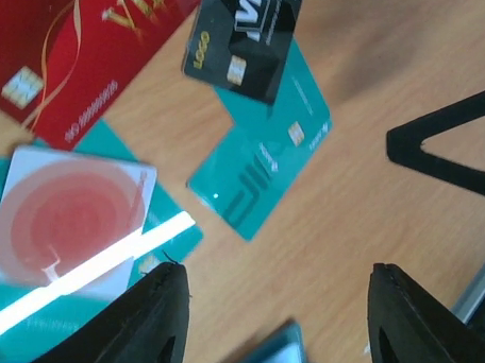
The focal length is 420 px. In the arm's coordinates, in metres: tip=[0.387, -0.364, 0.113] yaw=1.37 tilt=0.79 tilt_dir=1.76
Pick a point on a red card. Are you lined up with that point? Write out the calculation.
Red card: pixel (55, 37)
Where the gripper would land if it went straight down: (112, 189)
Gap right in the image ≈ -0.017 m
Gap up in the image ≈ 0.059 m
Image right, in the arm's axes = (cos(yaw), sin(yaw)) = (cos(1.37), sin(1.37)) = (0.199, 0.980)
Image up, in the arm's axes = (-sin(yaw), cos(yaw)) = (-0.980, 0.199)
Move = gap right · image right + gap up · image up = -0.017 · (0.199, 0.980) + 0.059 · (-0.980, 0.199) = (-0.061, -0.005) m
New position = tip + move = (0.387, -0.364) + (-0.061, -0.005) = (0.326, -0.369) m
Length of the move = √((-0.061)² + (-0.005)²) = 0.061 m
Lined up (within 0.02 m)? 0.061 ≥ 0.02, so no
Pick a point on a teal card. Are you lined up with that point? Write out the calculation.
Teal card: pixel (247, 175)
Where the gripper would land if it went straight down: (112, 189)
Gap right in the image ≈ 0.069 m
Gap up in the image ≈ -0.006 m, ignoring height (the point only appears above the landing spot because of the viewpoint)
Image right, in the arm's axes = (cos(yaw), sin(yaw)) = (cos(1.37), sin(1.37)) = (0.199, 0.980)
Image up, in the arm's axes = (-sin(yaw), cos(yaw)) = (-0.980, 0.199)
Move = gap right · image right + gap up · image up = 0.069 · (0.199, 0.980) + (-0.006) · (-0.980, 0.199) = (0.020, 0.066) m
New position = tip + move = (0.387, -0.364) + (0.020, 0.066) = (0.407, -0.298) m
Length of the move = √(0.020² + 0.066²) = 0.069 m
Lined up (within 0.02 m)? 0.069 ≥ 0.02, so no
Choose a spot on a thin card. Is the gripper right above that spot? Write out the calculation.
Thin card: pixel (237, 48)
Where the gripper would land if it went straight down: (112, 189)
Gap right in the image ≈ 0.061 m
Gap up in the image ≈ 0.057 m
Image right, in the arm's axes = (cos(yaw), sin(yaw)) = (cos(1.37), sin(1.37)) = (0.199, 0.980)
Image up, in the arm's axes = (-sin(yaw), cos(yaw)) = (-0.980, 0.199)
Move = gap right · image right + gap up · image up = 0.061 · (0.199, 0.980) + 0.057 · (-0.980, 0.199) = (-0.044, 0.071) m
New position = tip + move = (0.387, -0.364) + (-0.044, 0.071) = (0.343, -0.293) m
Length of the move = √((-0.044)² + 0.071²) = 0.084 m
Lined up (within 0.02 m)? 0.084 ≥ 0.02, so no
